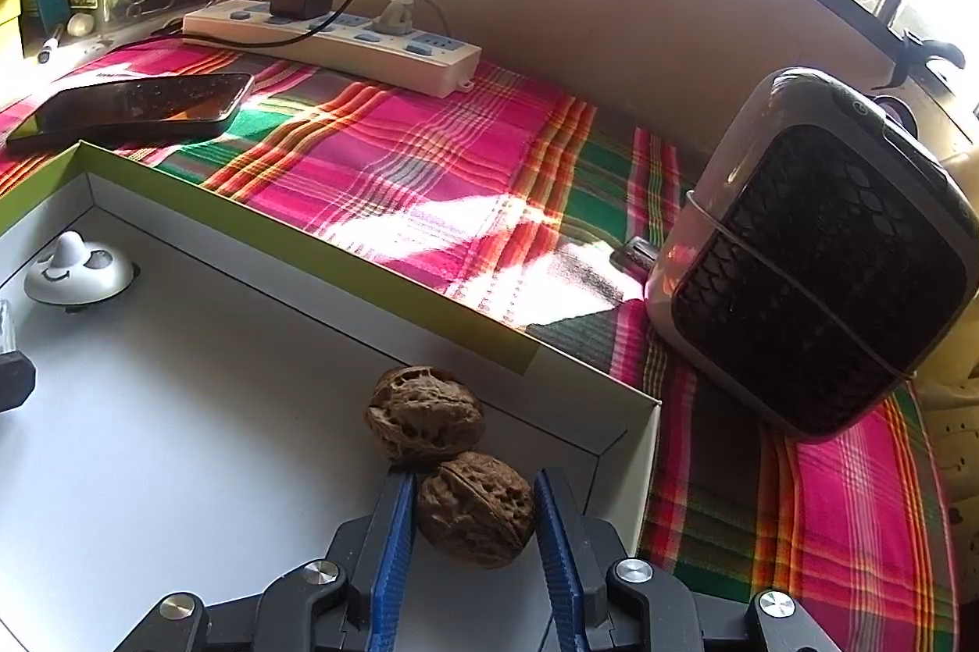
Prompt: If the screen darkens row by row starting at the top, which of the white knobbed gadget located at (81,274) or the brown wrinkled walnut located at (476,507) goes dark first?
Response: the white knobbed gadget

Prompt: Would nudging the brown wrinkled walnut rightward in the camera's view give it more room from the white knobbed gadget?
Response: yes

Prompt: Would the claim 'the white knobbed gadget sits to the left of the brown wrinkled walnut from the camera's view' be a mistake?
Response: no

